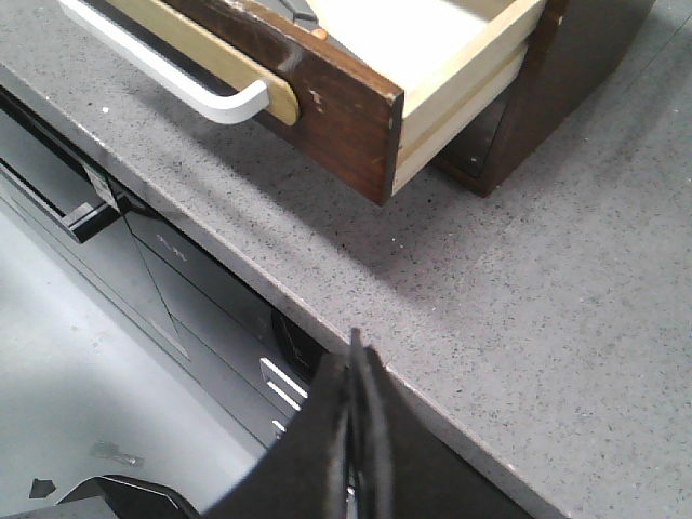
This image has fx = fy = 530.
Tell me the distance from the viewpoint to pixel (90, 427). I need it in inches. Depth: 46.6 inches.
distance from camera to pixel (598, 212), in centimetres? Looks like 44.1 centimetres.
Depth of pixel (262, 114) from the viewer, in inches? Maybe 13.0 inches.
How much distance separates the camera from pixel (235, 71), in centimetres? Approximately 30.6 centimetres.
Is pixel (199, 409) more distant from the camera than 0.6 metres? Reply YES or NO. YES
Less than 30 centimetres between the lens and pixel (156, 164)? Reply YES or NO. NO
